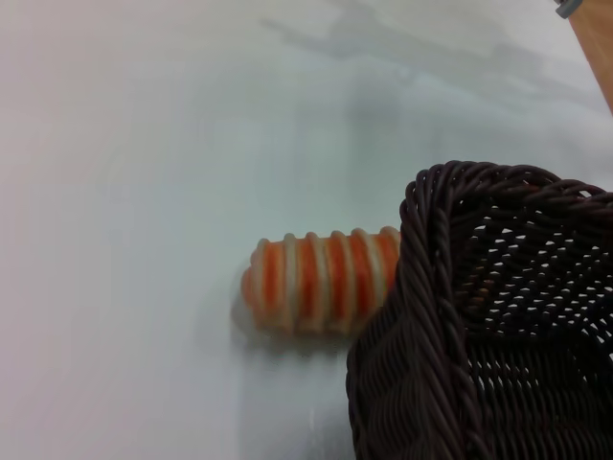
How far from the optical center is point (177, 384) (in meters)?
0.31

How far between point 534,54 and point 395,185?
246mm

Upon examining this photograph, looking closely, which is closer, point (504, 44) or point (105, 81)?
point (105, 81)

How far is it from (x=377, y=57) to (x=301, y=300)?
10.68 inches

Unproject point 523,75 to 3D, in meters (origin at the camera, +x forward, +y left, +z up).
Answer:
(0.541, -0.205, 0.145)

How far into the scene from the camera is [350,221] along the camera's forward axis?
15.63 inches

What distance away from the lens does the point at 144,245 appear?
34.7 centimetres

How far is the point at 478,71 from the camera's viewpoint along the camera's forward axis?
1.728ft

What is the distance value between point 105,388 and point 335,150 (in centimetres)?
22.8

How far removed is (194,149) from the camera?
39.4cm

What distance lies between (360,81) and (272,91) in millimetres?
79

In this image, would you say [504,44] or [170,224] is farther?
[504,44]

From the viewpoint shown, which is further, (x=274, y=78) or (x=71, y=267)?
(x=274, y=78)

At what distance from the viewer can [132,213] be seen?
1.172 feet

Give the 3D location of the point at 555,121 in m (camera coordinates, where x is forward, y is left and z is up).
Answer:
(0.517, -0.224, 0.098)

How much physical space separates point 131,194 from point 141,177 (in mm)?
14

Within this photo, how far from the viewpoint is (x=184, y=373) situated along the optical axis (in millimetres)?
313

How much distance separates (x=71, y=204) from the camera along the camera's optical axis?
351mm

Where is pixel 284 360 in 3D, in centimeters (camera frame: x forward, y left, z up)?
(32.9, 0.9, -7.2)

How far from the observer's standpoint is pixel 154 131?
1.293 ft

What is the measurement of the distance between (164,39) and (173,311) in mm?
221
